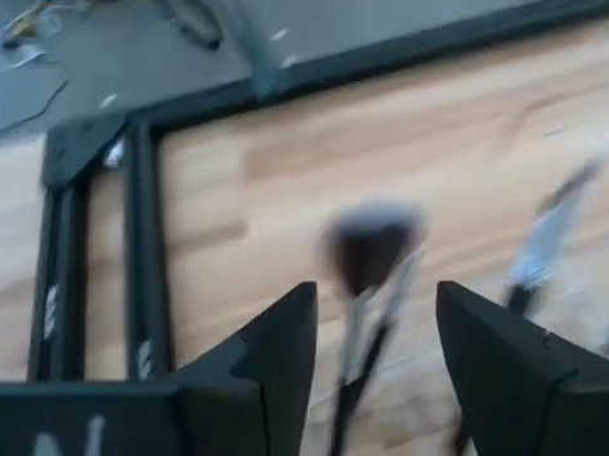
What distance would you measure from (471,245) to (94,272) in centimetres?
24.6

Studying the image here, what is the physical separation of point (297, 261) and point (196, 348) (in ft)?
0.259

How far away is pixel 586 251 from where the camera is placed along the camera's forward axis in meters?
0.230

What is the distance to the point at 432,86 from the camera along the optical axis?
0.311m

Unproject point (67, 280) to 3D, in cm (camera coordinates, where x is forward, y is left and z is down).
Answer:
(26.7, 14.5, 3.3)

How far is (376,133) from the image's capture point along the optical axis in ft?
0.981

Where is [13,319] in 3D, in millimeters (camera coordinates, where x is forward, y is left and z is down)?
(278, 185, 59)

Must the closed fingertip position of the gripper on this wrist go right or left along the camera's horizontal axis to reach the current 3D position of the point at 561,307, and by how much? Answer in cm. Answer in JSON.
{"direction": "right", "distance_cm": 12.5}

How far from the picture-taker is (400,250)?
253 mm

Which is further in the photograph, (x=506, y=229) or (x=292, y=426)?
(x=506, y=229)

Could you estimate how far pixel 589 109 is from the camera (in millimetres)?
277

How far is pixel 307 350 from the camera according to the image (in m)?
0.088

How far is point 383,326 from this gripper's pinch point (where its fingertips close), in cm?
13.2

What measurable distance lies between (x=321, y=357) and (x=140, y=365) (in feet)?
0.325

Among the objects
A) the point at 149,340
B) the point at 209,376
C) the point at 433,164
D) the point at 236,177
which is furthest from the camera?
the point at 236,177

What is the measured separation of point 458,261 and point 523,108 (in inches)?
5.35

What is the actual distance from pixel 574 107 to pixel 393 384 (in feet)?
0.776

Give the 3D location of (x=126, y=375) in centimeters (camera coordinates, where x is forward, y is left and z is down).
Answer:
(24.5, 10.2, 8.5)

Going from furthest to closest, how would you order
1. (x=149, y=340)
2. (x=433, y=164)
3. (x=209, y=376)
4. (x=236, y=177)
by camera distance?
(x=236, y=177), (x=433, y=164), (x=149, y=340), (x=209, y=376)

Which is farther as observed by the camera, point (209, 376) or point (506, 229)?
point (506, 229)

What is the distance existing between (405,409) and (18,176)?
0.330m

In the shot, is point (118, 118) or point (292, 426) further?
point (118, 118)

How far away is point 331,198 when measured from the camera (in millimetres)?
279

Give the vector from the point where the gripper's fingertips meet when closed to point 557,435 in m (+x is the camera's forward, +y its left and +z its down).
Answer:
(-0.054, -0.015, 0.009)

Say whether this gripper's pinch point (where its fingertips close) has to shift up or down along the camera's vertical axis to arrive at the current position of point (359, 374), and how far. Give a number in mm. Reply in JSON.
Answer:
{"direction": "down", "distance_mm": 60}

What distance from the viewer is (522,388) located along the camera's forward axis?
63 millimetres

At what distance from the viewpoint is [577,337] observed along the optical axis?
0.209 m
